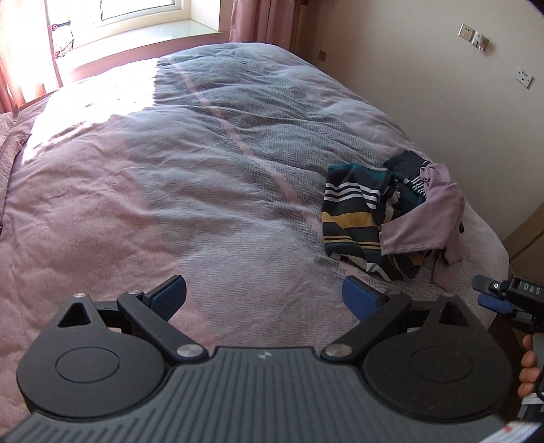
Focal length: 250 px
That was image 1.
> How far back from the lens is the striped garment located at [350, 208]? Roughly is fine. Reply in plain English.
Estimated at 19 inches.
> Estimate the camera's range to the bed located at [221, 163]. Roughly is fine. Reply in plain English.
I'd say 21 inches.
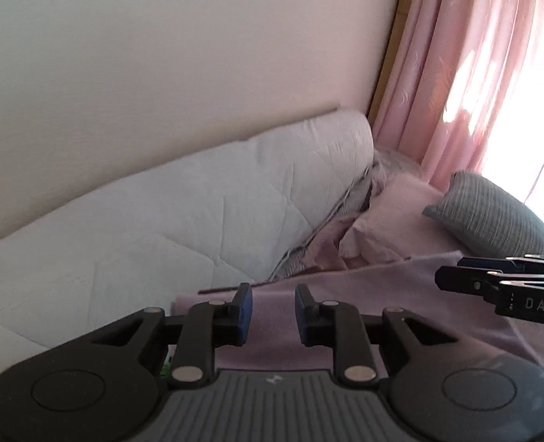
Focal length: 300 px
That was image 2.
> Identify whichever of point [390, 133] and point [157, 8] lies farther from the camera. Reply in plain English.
Farther: point [390, 133]
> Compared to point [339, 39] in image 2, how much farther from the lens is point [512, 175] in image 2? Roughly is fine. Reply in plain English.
My estimate is 12 inches.
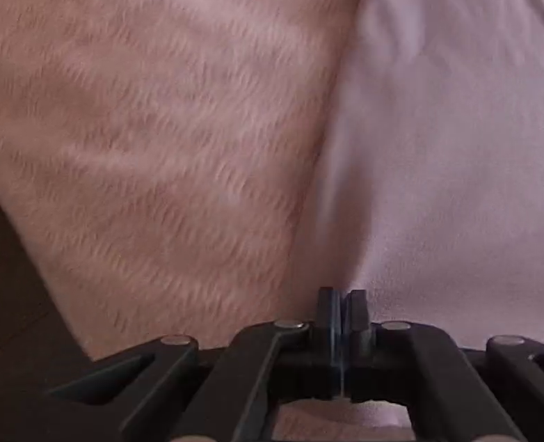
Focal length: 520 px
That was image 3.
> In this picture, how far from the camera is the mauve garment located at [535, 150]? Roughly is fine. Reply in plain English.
Approximately 10 inches.
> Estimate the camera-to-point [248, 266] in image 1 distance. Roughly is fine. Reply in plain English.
The camera is 16 inches from point [248, 266] in image 1.
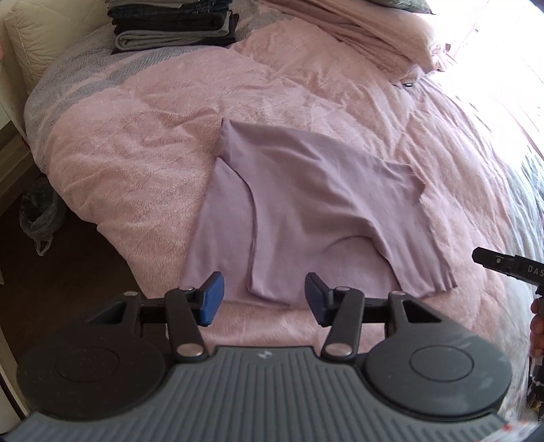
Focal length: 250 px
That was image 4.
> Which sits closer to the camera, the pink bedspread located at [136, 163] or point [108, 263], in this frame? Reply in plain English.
The pink bedspread located at [136, 163] sits closer.
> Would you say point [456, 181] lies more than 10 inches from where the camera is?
Yes.
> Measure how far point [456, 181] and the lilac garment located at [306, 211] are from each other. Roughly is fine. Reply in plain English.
Around 16 inches, point to point.
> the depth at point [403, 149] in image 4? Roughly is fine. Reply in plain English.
That's 18 inches.
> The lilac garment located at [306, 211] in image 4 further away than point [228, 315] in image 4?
Yes.
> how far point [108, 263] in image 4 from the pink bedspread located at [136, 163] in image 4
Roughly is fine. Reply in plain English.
Roughly 25 inches in a straight line.
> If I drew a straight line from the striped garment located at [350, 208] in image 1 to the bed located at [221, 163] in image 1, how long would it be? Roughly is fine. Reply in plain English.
It's about 11 inches.
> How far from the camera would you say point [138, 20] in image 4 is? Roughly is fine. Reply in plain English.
That's 16 inches.
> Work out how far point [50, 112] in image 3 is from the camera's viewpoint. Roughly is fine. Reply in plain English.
That's 8 inches.
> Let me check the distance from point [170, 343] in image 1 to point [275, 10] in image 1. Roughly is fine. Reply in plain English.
It comes to 72 inches.
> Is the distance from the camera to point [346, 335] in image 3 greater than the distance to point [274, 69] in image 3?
No.
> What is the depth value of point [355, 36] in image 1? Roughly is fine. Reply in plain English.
Approximately 50 inches.
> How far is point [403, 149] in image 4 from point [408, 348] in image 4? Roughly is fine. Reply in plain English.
It's about 20 inches.
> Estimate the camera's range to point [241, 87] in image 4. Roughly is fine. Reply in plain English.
17 inches from the camera.
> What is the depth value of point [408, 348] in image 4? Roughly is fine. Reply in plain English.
Point [408, 348] in image 4 sits about 2 inches away.
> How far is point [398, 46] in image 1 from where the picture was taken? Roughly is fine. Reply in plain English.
About 44 inches.
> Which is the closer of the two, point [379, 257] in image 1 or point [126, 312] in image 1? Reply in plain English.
Point [126, 312] in image 1 is in front.
